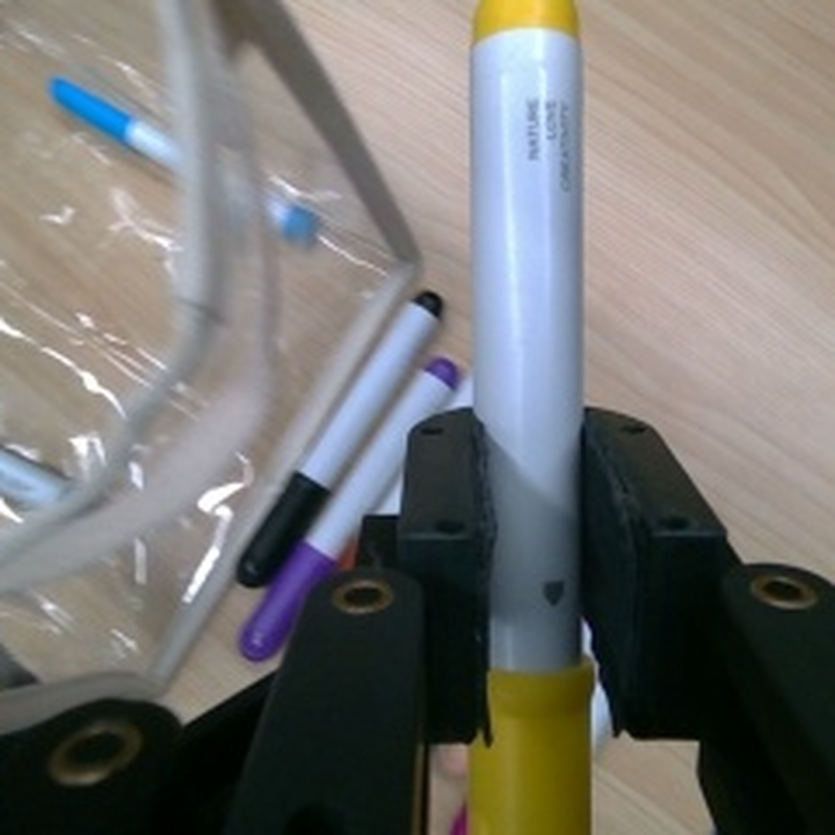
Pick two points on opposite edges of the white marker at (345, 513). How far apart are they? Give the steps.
True size: about 13.3 cm
Edges: (246, 656), (451, 362)
Apparent size = sqrt((451 - 246)^2 + (656 - 362)^2) = 358 px
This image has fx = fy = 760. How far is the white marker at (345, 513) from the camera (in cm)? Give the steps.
Depth = focal length * true size / apparent size = 760 * 13.3 / 358 = 28.2 cm
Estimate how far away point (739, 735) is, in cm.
7.3
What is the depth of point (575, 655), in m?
0.118
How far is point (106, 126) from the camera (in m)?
0.320
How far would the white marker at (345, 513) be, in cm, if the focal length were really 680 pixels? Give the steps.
Depth = focal length * true size / apparent size = 680 * 13.3 / 358 = 25.3 cm
